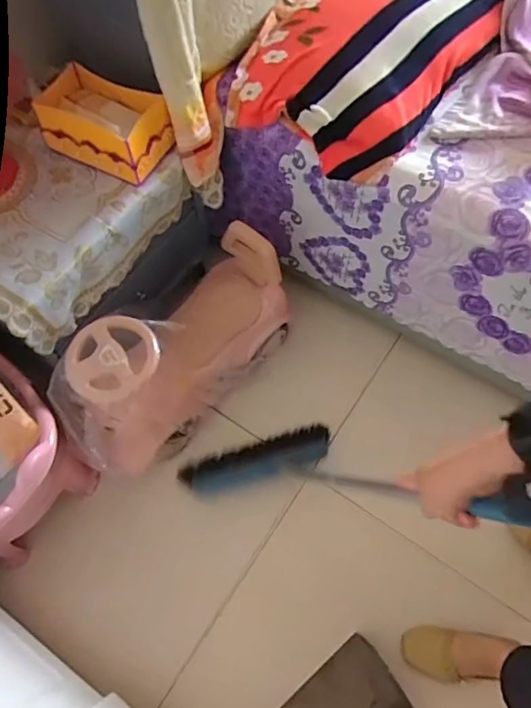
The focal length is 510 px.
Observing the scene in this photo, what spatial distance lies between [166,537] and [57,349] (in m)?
0.47

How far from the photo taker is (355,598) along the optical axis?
115.7 cm

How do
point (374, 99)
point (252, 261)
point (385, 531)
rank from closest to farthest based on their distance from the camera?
point (374, 99), point (252, 261), point (385, 531)

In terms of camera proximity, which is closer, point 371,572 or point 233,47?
point 233,47

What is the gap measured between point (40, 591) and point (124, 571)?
16.1 centimetres

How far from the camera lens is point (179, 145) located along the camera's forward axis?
0.95 meters

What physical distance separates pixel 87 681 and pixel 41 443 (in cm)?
47.1

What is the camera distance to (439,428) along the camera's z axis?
3.471ft

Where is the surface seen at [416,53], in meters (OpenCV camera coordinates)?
(0.308, -0.615, 1.050)

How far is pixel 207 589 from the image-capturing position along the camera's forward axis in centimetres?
111.2

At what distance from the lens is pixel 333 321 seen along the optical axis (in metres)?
1.27

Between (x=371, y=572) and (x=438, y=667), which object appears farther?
(x=371, y=572)

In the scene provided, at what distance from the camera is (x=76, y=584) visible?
102.6cm

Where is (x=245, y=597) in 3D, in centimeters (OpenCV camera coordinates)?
(-4.4, 53.5, 112.8)

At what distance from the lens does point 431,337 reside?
48.07 inches

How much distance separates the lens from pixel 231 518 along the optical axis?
3.915 ft

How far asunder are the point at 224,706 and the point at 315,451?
53.1 centimetres

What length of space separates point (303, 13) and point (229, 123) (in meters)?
0.26

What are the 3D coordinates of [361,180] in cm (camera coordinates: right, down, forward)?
(18.0, -32.6, 96.4)

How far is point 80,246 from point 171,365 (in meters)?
0.28

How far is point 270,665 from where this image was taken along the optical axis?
1053mm

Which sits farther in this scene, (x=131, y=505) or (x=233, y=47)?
(x=131, y=505)

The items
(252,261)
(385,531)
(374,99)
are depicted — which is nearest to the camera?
(374,99)
